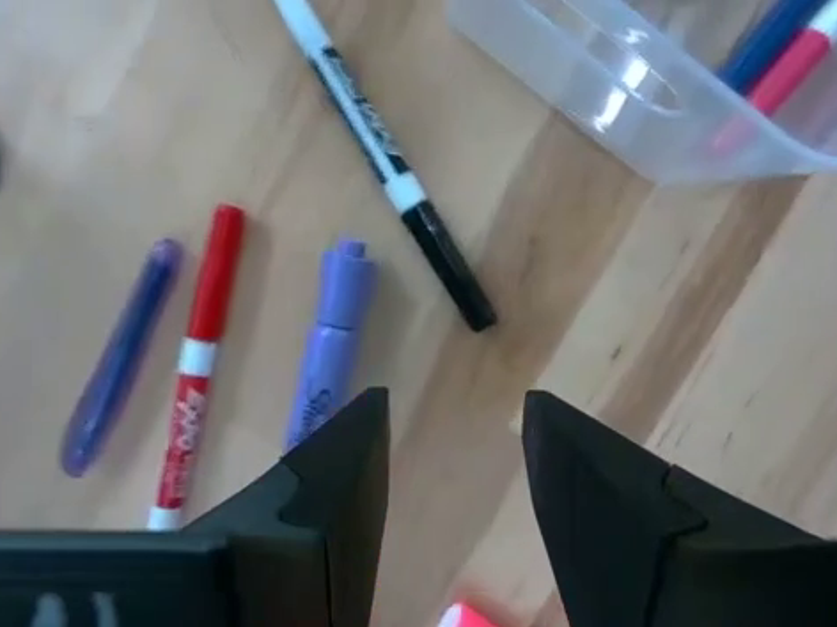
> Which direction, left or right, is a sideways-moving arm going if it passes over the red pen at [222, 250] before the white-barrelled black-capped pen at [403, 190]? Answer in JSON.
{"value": "right"}
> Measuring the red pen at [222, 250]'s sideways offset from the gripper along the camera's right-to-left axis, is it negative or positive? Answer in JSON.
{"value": "positive"}
